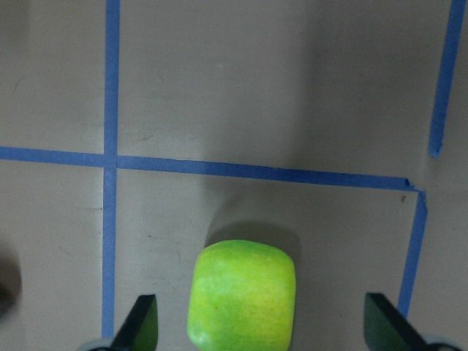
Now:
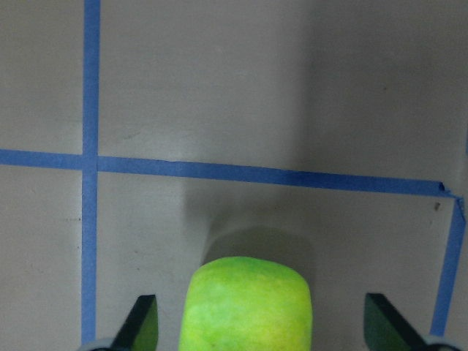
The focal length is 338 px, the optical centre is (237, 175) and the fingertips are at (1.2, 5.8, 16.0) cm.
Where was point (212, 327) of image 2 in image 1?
[215, 294]
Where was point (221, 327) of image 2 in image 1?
[222, 294]
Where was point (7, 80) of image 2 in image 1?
[39, 89]
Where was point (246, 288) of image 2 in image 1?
[243, 263]
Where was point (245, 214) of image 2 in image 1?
[242, 206]
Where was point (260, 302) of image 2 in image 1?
[254, 274]
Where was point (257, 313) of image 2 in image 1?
[251, 282]
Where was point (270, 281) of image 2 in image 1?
[262, 258]
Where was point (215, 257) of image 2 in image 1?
[217, 240]
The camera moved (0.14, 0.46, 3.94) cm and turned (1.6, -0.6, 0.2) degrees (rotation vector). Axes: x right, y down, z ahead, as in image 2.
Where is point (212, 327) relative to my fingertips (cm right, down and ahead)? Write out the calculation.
Same point in image 1: (215, 294)
Lens distortion: small
Without the rotation = (215, 294) rotated by (-1.6, 0.6, -0.2) degrees = (219, 305)
Shift in y = 305 - 327 = -22 px
Pixels from centre = 305 - 175 = 130 px
Depth = (focal length * move down - pixels from centre * move ahead) / shift = (338 * 0.46 - 130 * 3.94) / (-22) = (155.48 - 512.2) / (-22) = -356.72 / (-22) = 16.2 cm
Right of the camera = (x - centre x) * depth / focal length = (212 - 237) * 16.2 / 338 = -1.2 cm
Down from the camera = (y - centre y) * depth / focal length = (327 - 175) * 16.2 / 338 = 7.3 cm
Offset = (right, down, depth) - fingertips = (-1.2, 7.3, 16.2) - (1.2, 5.8, 16.0) = (-2.4, 1.5, 0.2) cm
Is that point where the fingertips would close? maybe
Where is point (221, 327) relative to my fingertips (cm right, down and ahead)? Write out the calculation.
Same point in image 1: (222, 294)
Lens distortion: small
Without the rotation = (222, 294) rotated by (-1.6, 0.6, -0.2) degrees = (226, 305)
Shift in y = 305 - 327 = -22 px
Pixels from centre = 305 - 175 = 130 px
Depth = (focal length * move down - pixels from centre * move ahead) / shift = (338 * 0.46 - 130 * 3.94) / (-22) = (155.48 - 512.2) / (-22) = -356.72 / (-22) = 16.2 cm
Right of the camera = (x - centre x) * depth / focal length = (221 - 237) * 16.2 / 338 = -0.8 cm
Down from the camera = (y - centre y) * depth / focal length = (327 - 175) * 16.2 / 338 = 7.3 cm
Offset = (right, down, depth) - fingertips = (-0.8, 7.3, 16.2) - (1.2, 5.8, 16.0) = (-2.0, 1.5, 0.2) cm
Is that point where the fingertips would close? maybe
